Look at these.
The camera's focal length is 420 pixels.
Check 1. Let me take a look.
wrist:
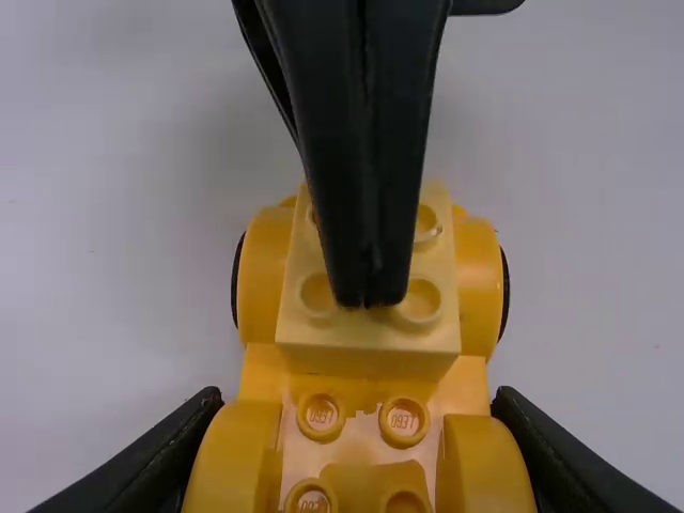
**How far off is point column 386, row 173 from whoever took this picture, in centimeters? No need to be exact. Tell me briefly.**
Close to 6 cm.

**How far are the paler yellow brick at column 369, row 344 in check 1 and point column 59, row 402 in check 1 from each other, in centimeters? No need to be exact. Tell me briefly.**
That's roughly 8 cm.

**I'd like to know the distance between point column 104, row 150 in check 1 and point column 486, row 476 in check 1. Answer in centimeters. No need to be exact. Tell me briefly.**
My estimate is 15 cm.

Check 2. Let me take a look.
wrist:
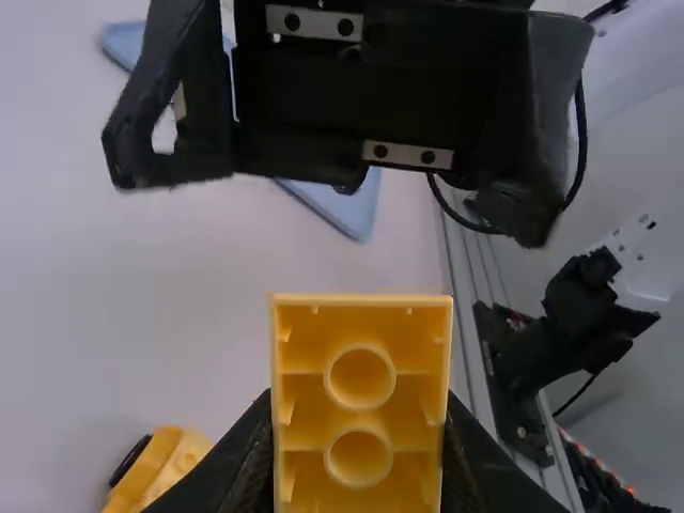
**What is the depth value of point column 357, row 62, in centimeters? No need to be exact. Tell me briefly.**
Close to 15 cm.

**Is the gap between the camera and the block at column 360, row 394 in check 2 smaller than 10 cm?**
yes

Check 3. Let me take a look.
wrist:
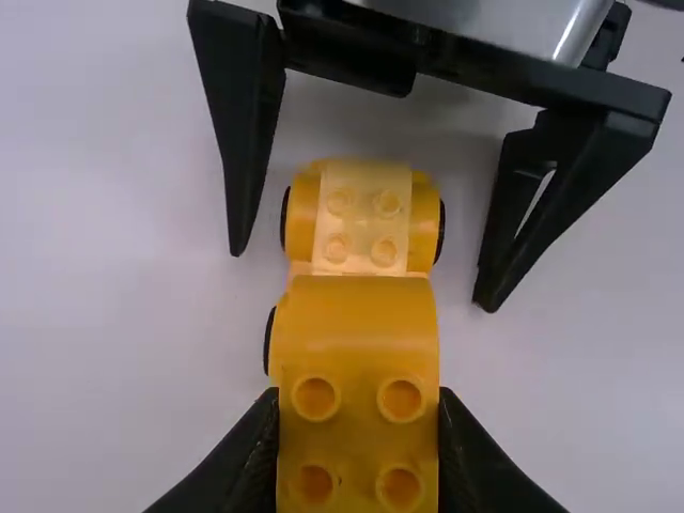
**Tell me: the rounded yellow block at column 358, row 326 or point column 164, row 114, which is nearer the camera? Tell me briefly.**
The rounded yellow block at column 358, row 326 is nearer.

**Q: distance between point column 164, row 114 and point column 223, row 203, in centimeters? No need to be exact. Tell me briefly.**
Close to 5 cm.

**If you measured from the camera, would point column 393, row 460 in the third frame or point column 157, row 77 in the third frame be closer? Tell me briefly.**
Point column 393, row 460 in the third frame, it seems.

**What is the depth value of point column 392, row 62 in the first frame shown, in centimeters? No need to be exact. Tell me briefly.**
Point column 392, row 62 in the first frame shown sits about 5 cm away.

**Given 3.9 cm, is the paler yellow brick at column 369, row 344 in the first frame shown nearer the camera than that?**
no

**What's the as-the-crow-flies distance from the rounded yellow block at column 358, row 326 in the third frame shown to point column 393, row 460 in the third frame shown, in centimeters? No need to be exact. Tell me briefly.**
roughly 3 cm

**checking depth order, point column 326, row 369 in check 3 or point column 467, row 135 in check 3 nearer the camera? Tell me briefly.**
Point column 326, row 369 in check 3 is nearer the lens.

